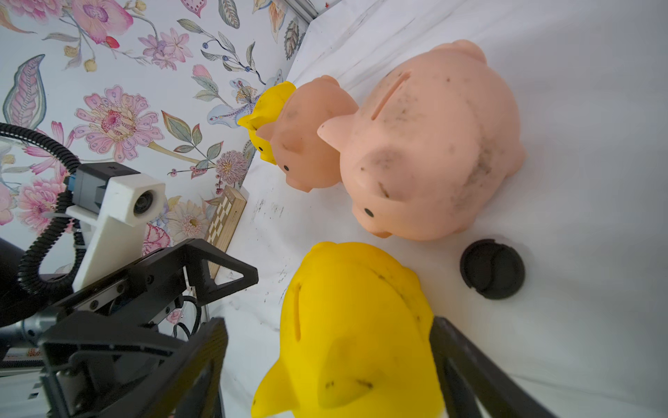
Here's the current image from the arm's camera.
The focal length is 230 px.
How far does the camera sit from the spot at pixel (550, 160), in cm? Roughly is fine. Roughly 15 cm.
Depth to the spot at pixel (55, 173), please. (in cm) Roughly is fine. Roughly 49 cm.
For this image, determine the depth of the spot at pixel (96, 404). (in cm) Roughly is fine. Roughly 13 cm.
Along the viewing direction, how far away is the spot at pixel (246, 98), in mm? Roughly 651 mm.
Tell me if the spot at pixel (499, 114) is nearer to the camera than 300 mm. Yes.
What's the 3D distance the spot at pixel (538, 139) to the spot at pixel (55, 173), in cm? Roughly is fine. Roughly 79 cm.
